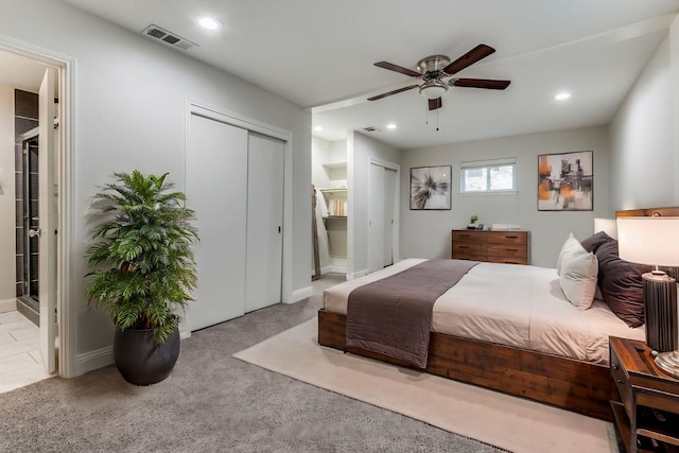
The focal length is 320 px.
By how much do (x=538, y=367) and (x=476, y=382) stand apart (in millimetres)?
396

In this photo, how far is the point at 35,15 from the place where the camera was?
206cm

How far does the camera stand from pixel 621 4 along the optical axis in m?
2.16

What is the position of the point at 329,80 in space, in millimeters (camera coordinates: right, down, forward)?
(-108, -1573, 3430)

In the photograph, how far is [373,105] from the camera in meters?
4.20

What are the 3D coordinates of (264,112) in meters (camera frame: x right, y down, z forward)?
(-0.87, -1.33, 3.73)

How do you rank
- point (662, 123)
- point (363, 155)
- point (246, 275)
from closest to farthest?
point (662, 123), point (246, 275), point (363, 155)

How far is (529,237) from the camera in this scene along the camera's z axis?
556 cm

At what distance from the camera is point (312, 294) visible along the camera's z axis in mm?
4484

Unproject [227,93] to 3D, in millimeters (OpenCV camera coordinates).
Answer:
(-1155, -1368, 3293)

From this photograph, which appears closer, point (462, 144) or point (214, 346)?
point (214, 346)

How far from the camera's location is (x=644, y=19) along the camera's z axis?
231 centimetres

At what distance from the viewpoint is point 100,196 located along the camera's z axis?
2328 millimetres

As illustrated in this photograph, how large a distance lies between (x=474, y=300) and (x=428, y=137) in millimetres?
4228

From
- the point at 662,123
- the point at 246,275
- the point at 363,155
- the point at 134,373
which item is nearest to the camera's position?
the point at 134,373

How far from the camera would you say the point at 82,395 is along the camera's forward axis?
2.00 metres

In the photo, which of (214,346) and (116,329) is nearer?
(116,329)

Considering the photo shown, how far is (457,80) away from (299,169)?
2.16 meters

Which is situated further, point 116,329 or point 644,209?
point 644,209

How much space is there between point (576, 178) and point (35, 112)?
25.1ft

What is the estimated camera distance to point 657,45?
2660mm

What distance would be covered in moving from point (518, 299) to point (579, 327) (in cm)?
46

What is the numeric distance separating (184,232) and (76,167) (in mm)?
834
